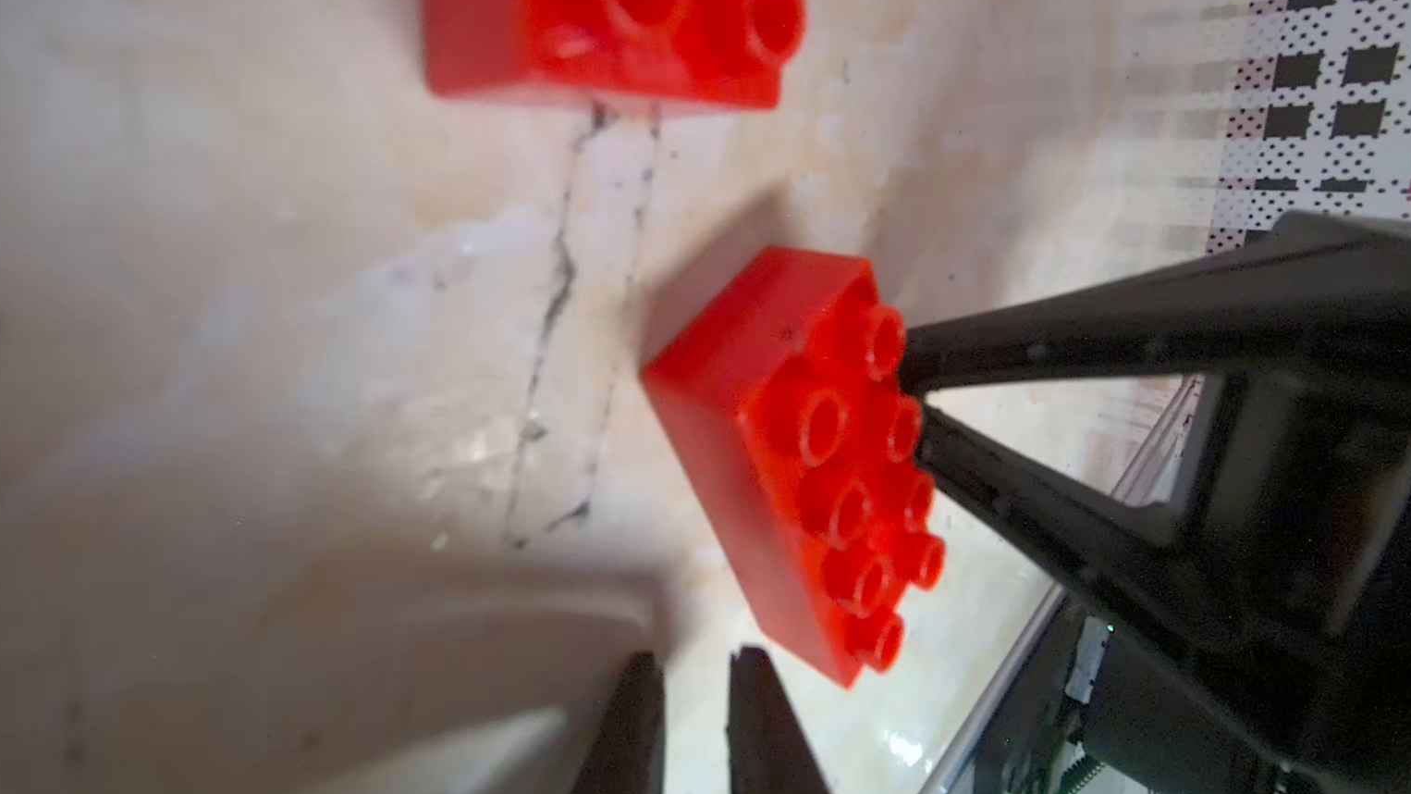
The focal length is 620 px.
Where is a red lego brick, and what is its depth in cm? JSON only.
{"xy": [789, 416], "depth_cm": 7.7}
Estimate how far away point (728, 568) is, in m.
0.101
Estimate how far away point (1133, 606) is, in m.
0.096
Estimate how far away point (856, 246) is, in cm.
11.2
